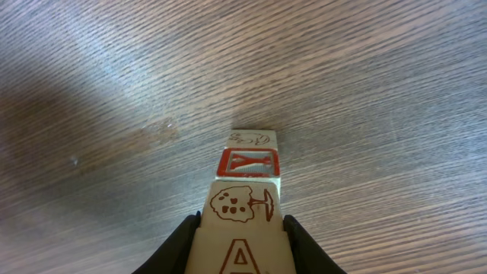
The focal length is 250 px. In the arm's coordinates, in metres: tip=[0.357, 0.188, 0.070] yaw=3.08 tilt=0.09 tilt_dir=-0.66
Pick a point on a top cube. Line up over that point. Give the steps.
Top cube: at (246, 138)
Going straight down, the gripper lands at: (250, 143)
Error right in the picture ~ -0.003 m
Error up in the picture ~ 0.010 m
Picture right, in the arm's axes = (cos(yaw), sin(yaw)) = (cos(3.08), sin(3.08)) = (-0.998, 0.062)
Picture up, in the arm's axes = (-sin(yaw), cos(yaw)) = (-0.062, -0.998)
Move = error right * picture right + error up * picture up = -0.003 * (-0.998, 0.062) + 0.010 * (-0.062, -0.998) = (0.002, -0.010) m
Target = tip + move = (0.357, 0.188) + (0.002, -0.010) = (0.359, 0.178) m
Length of the move = sqrt(0.002**2 + (-0.010)**2) = 0.010 m
Lined up before the move (within 0.02 m)? 0.010 < 0.02, so yes
